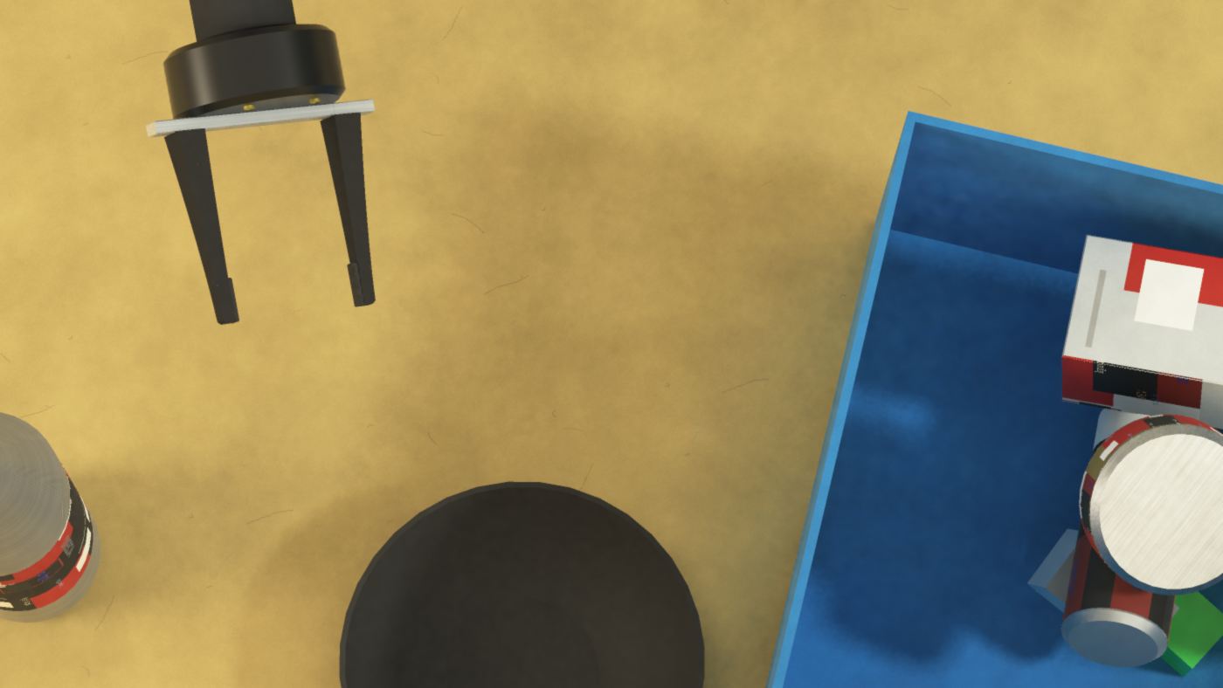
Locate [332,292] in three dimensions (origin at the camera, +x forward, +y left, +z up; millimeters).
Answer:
(2361, 149, 27)

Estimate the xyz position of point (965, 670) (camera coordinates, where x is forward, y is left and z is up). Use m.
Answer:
(2.319, -0.186, -0.171)

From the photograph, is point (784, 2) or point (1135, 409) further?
point (784, 2)

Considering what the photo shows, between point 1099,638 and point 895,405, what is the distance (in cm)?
21.3

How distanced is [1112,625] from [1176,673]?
15.2 centimetres

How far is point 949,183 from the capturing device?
88.68 inches

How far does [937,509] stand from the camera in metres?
2.337

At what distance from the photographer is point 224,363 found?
7.718 ft

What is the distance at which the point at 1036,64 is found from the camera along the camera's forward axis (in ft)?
7.852

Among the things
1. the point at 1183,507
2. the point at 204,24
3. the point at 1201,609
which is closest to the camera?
the point at 204,24

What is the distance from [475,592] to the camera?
2.322m

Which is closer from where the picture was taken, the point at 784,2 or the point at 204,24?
the point at 204,24

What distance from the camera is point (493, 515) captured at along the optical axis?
230.0 cm

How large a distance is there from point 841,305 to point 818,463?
0.300 ft

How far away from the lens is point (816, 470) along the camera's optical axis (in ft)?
7.691

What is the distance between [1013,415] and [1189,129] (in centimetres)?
18.6

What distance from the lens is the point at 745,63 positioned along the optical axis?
7.845ft
